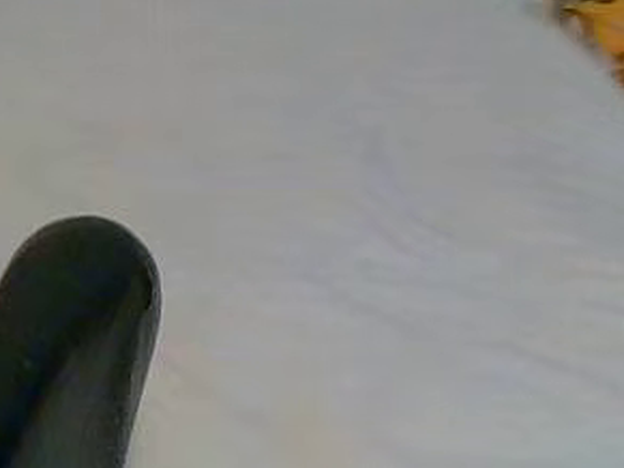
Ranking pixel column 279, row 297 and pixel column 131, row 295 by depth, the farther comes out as pixel column 279, row 297.
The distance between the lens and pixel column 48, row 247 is 94 mm.
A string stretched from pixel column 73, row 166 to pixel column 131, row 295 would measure 540 mm.
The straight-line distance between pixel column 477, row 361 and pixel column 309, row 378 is 87 mm.
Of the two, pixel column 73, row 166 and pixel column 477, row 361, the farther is pixel column 73, row 166.
